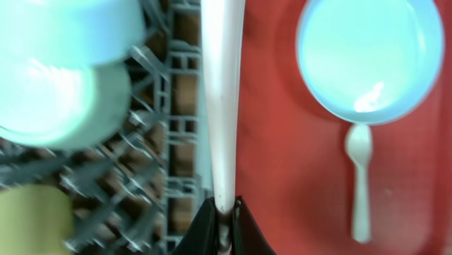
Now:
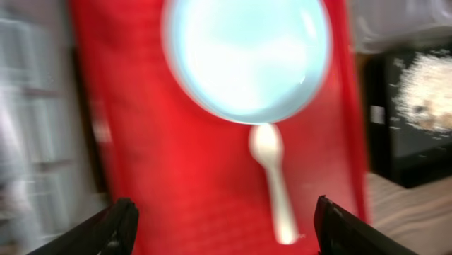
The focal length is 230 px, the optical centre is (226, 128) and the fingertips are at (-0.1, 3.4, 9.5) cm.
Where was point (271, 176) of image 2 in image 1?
[358, 174]
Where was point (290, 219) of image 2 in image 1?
[367, 219]
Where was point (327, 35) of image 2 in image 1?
[441, 48]
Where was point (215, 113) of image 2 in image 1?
[320, 103]
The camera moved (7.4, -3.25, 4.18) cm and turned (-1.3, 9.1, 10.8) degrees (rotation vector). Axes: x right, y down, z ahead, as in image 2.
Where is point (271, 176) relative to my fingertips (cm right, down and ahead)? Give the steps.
Match in image 1: (358, 174)
Lens distortion: small
Corrected for the turn = (358, 174) rotated by (1.3, -9.1, -10.8) degrees = (318, 145)
Parallax in x = 318 - 271 = 47 px
Pixels from centre = 318 - 226 = 92 px
Depth = (focal length · move right - pixels from centre · move ahead) / parallax = (230 · 7.4 - 92 · 4.18) / 47 = (1702 - 384.56) / 47 = 1317.44 / 47 = 28.0 cm
Right of the camera = (x - centre x) · depth / focal length = (271 - 226) · 28.0 / 230 = 5.5 cm
Down from the camera = (y - centre y) · depth / focal length = (176 - 128) · 28.0 / 230 = 5.8 cm
Offset = (right, down, depth) - fingertips = (5.5, 5.8, 28.0) - (-0.1, 3.4, 9.5) = (5.6, 2.4, 18.5) cm
Between the fingers? no
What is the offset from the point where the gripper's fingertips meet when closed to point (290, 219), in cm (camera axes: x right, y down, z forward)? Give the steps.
Match in image 1: (367, 219)
Lens distortion: small
Corrected for the turn = (367, 219) rotated by (1.3, -9.1, -10.8) degrees = (333, 184)
Parallax in x = 333 - 290 = 43 px
Pixels from centre = 333 - 226 = 107 px
Depth = (focal length · move right - pixels from centre · move ahead) / parallax = (230 · 7.4 - 107 · 4.18) / 43 = (1702 - 447.26) / 43 = 1254.74 / 43 = 29.2 cm
Right of the camera ≈ 8.2 cm
Down from the camera ≈ 11.7 cm
Offset = (right, down, depth) - fingertips = (8.2, 11.7, 29.2) - (-0.1, 3.4, 9.5) = (8.3, 8.3, 19.7) cm
Between the fingers? no
